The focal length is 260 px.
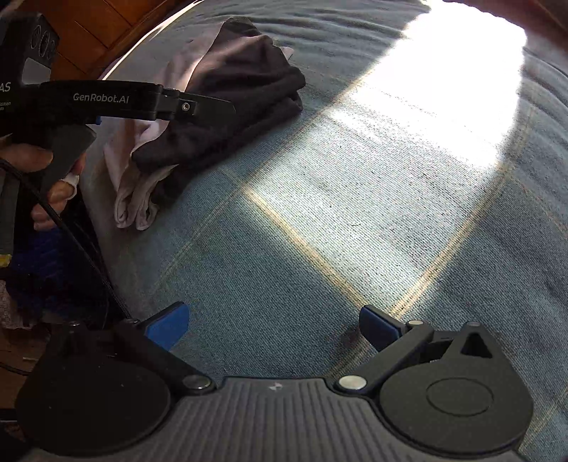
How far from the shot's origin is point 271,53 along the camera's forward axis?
243 millimetres

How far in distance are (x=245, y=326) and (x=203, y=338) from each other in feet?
0.14

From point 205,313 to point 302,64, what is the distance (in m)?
0.29

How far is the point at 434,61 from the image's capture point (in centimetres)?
19.8

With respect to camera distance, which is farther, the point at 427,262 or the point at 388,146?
the point at 388,146

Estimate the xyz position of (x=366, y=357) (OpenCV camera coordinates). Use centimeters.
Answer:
(6.0, 7.3, 15.5)

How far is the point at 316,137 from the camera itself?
8.66 inches

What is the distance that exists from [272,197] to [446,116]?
174 millimetres

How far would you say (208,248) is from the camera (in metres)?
0.23

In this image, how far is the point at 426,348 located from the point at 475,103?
0.764 feet

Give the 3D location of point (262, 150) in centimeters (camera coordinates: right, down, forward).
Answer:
(-1.1, -8.8, 23.8)

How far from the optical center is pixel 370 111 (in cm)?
20.7

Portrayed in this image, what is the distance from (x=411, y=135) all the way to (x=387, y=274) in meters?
0.12

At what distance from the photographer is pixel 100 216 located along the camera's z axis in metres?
0.33

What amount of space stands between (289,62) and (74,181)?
27.0 cm

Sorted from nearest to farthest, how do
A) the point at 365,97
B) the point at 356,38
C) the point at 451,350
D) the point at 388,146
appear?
the point at 451,350 < the point at 388,146 < the point at 365,97 < the point at 356,38

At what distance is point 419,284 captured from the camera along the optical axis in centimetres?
15.5

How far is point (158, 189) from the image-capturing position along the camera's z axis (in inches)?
9.77

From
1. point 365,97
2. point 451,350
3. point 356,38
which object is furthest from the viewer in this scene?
point 356,38

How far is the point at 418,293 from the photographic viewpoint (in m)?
0.15

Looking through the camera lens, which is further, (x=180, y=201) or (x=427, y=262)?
(x=180, y=201)

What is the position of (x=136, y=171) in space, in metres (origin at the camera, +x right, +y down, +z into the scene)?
(-0.141, -0.075, 0.239)
